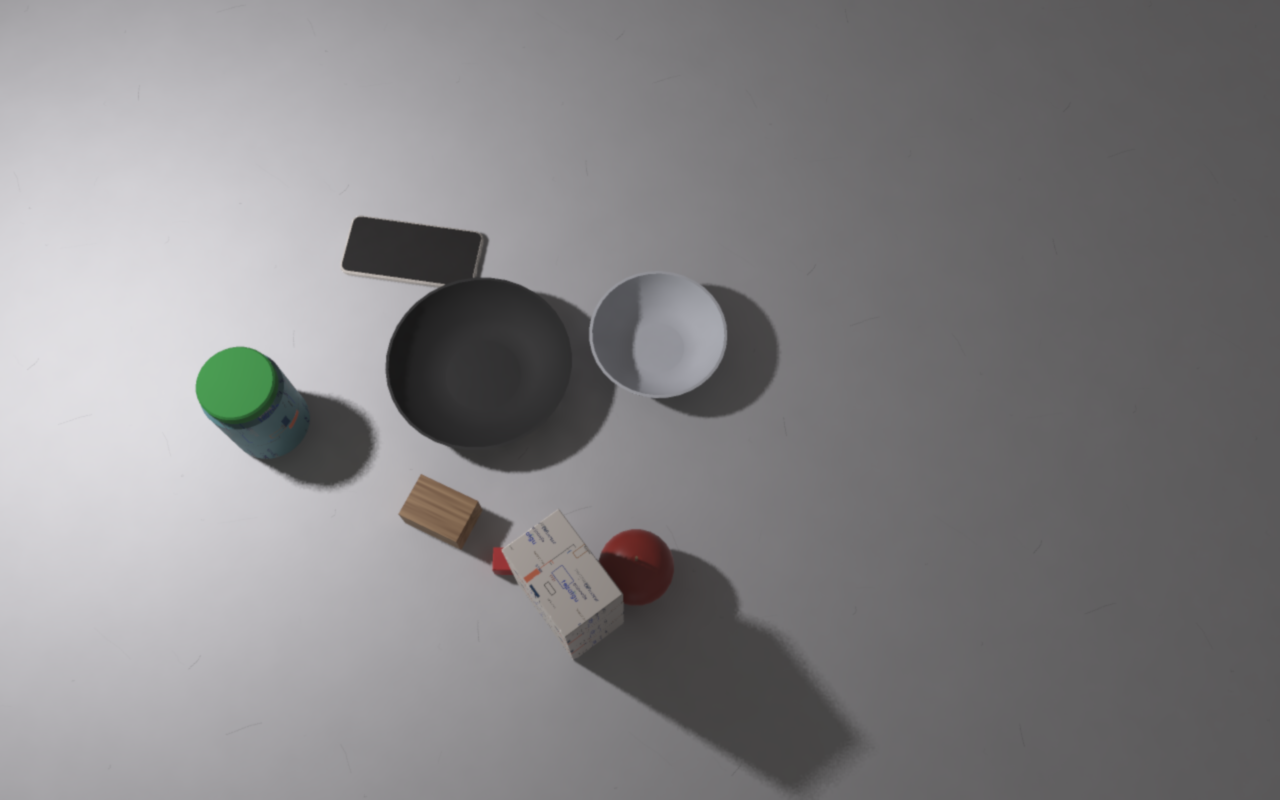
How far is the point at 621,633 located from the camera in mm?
1111

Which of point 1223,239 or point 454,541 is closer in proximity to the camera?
point 454,541

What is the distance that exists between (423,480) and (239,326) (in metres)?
0.286

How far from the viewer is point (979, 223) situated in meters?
1.271

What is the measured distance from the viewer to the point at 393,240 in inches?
49.13

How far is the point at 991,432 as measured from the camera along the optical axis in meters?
1.186

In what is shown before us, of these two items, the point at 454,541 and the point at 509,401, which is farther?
the point at 509,401

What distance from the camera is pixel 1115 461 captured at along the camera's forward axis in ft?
3.860

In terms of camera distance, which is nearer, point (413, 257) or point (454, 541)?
point (454, 541)

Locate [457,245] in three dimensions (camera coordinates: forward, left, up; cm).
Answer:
(124.7, 20.1, 17.1)

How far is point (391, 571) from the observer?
44.49 inches

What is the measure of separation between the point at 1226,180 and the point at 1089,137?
0.160 metres

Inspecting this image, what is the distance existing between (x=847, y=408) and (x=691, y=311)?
19.5cm

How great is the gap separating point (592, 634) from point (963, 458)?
43.3cm

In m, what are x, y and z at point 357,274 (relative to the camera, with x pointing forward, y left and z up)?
(1.235, 0.309, 0.137)

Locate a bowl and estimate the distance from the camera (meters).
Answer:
(478, 363), 1.203 meters

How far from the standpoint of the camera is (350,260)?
123.9 centimetres

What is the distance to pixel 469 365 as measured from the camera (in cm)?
120.2
